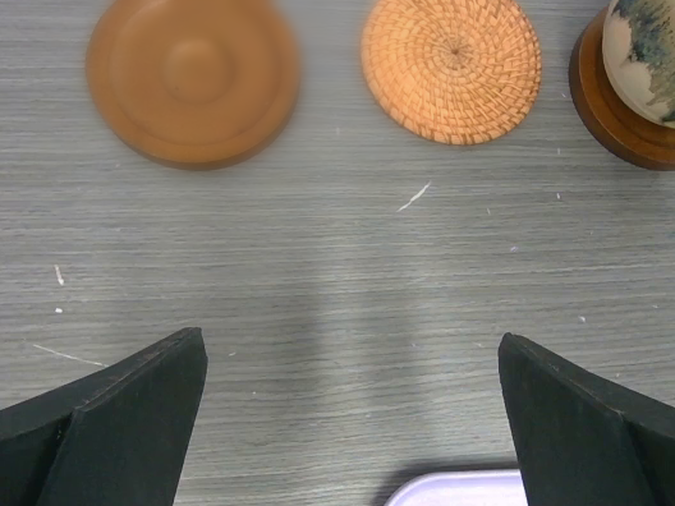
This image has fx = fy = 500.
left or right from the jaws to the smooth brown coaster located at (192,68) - Left
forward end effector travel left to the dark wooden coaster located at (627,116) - 17.3 centimeters
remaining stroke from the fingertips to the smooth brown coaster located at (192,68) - 17.6 centimeters
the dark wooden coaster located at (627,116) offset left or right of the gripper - Right by 15.5 centimeters
